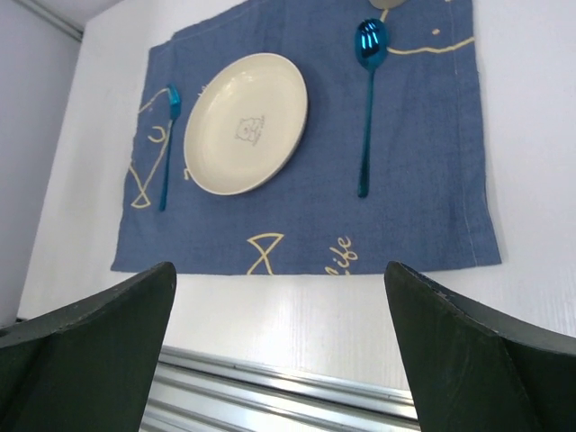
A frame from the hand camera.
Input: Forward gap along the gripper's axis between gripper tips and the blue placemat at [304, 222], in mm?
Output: It's 176mm.
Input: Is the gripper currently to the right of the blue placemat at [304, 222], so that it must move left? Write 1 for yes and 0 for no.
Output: 0
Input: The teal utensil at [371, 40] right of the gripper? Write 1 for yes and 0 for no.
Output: 1
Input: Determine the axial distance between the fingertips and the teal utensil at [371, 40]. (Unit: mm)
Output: 323mm along the approach axis.
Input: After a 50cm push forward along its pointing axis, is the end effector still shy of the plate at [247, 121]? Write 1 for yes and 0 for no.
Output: 0
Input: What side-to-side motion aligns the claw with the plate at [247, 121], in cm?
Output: It's 5.1cm to the left.
